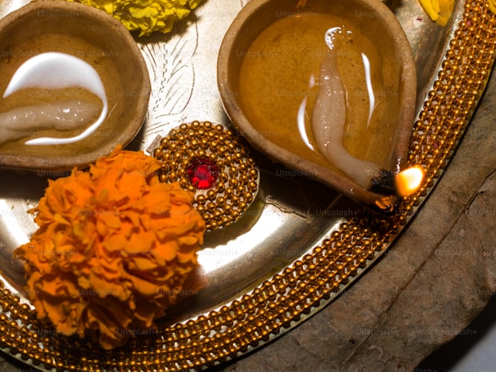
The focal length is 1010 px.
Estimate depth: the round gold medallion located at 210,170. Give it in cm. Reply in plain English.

Around 29.7 centimetres.

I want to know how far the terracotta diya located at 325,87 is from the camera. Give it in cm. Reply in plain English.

The terracotta diya located at 325,87 sits about 30.3 centimetres away.

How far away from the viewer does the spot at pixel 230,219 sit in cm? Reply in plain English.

It's roughly 29.5 centimetres from the lens.

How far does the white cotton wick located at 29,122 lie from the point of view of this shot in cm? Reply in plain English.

Somewhere near 29.4 centimetres.

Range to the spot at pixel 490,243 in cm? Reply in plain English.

29.8 centimetres.

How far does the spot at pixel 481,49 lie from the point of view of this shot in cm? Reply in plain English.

The depth is 30.2 centimetres.

